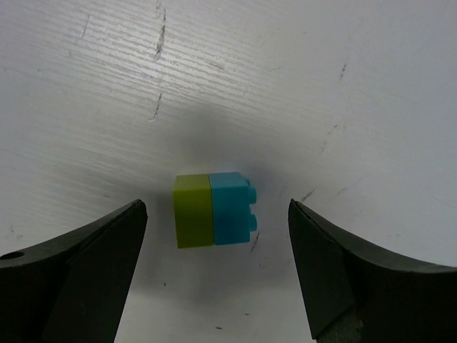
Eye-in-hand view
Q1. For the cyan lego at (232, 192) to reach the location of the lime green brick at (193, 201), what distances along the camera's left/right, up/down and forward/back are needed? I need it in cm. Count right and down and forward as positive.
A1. -1.9, 0.4, -0.2

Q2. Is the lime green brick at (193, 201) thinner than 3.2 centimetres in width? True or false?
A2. True

